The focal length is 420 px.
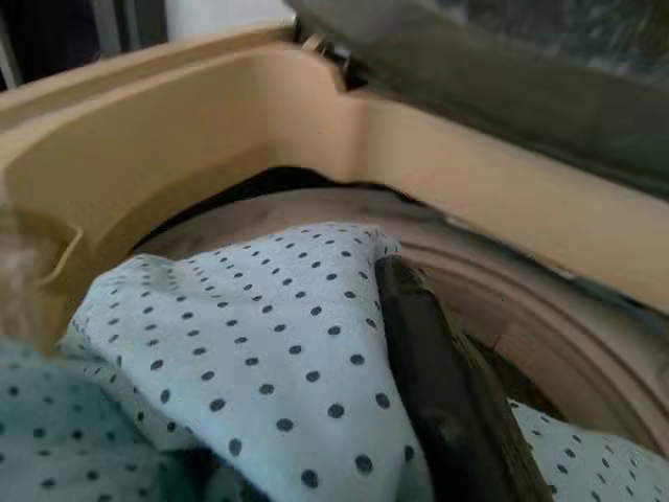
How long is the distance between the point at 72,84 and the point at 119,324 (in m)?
0.218

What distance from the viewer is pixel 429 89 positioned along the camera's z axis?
281mm

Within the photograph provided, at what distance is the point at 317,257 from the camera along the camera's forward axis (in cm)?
8.2

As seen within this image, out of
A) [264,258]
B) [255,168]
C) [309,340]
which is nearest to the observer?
[309,340]

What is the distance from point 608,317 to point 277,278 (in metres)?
0.309

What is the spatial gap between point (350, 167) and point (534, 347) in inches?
7.85

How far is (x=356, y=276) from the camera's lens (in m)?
0.073

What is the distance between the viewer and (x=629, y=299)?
277 mm

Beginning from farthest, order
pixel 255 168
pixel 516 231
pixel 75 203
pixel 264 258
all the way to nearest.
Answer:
1. pixel 255 168
2. pixel 516 231
3. pixel 75 203
4. pixel 264 258

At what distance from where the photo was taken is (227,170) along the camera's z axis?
33.2 cm

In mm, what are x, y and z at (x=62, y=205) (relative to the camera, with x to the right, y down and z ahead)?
(-144, -21, 222)

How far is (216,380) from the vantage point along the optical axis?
0.061 m

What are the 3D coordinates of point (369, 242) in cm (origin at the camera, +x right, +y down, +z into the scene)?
(0.7, -0.1, 8.8)

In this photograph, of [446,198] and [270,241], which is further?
[446,198]

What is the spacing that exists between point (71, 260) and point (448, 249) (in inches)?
10.06

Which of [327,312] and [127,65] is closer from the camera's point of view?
[327,312]

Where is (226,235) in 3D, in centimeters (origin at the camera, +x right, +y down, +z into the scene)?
(-8.2, -0.8, 31.7)

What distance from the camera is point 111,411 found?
0.073 meters

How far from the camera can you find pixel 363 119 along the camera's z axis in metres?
0.312

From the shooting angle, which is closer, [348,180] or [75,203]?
[75,203]

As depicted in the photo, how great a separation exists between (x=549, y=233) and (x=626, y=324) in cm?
9.1

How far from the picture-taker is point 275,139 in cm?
34.4

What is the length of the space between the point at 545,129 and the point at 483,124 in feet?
0.120
